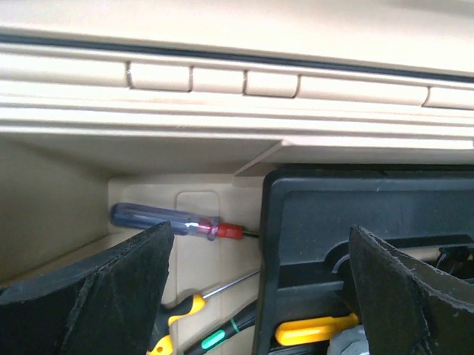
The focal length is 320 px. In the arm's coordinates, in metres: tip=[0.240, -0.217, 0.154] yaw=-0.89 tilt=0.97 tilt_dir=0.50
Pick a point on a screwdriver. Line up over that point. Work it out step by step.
Screwdriver: at (169, 313)
Going straight down, the gripper lands at: (228, 223)
Error right in the image ≈ -0.046 m
Error up in the image ≈ -0.075 m
Image right, in the arm's axes = (cos(yaw), sin(yaw)) = (cos(-0.89), sin(-0.89)) = (0.629, -0.777)
Image up, in the arm's axes = (-sin(yaw), cos(yaw)) = (0.777, 0.629)
Move = error right × image right + error up × image up = -0.046 × (0.629, -0.777) + (-0.075) × (0.777, 0.629) = (-0.087, -0.011) m
Target = tip + move = (0.240, -0.217) + (-0.087, -0.011) = (0.153, -0.228) m
Distance to move = √((-0.087)² + (-0.011)²) = 0.088 m
Lined up before the move (within 0.02 m)? 0.088 ≥ 0.02, so no
